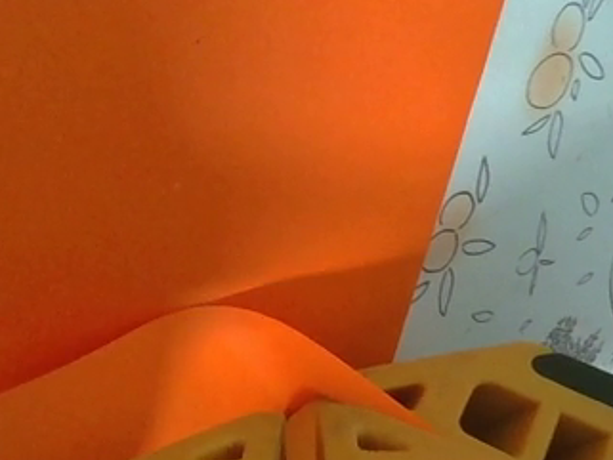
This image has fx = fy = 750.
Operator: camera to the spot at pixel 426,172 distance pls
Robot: ~12.5cm
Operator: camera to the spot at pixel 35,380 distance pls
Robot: ~9.3cm
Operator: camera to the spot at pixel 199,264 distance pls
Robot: ~10.2cm
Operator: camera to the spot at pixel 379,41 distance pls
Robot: ~10.4cm
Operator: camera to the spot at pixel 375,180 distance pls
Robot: ~11.7cm
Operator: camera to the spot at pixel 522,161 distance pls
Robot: ~14.2cm
